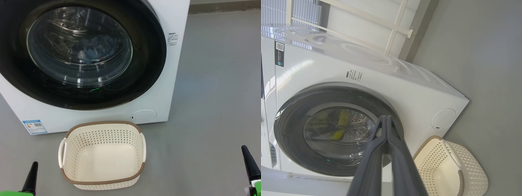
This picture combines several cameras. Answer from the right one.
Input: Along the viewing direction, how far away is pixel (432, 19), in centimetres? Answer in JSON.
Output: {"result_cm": 105.2}
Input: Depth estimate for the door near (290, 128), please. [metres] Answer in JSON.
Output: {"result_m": 0.428}
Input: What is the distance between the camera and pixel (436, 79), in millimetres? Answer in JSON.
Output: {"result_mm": 593}
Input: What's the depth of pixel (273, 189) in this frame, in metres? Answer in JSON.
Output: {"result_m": 1.243}
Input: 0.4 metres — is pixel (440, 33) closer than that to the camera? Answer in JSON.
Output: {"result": false}
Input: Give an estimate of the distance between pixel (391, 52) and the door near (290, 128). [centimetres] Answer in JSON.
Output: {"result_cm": 92.0}
